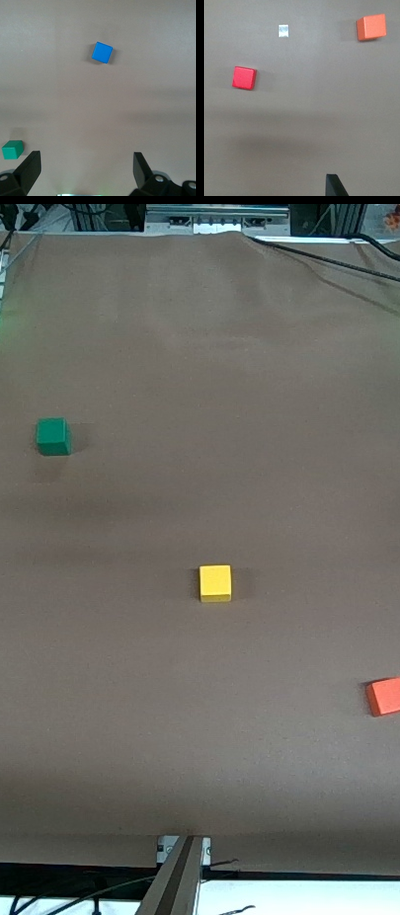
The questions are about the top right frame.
Question: What's the depth to the red block seen at (244,78)?
Answer: roughly 0.526 m

Question: Shift the hand to face the red block seen at (244,78): how much over and up or down?
Answer: left: 0.064 m, up: 0.073 m

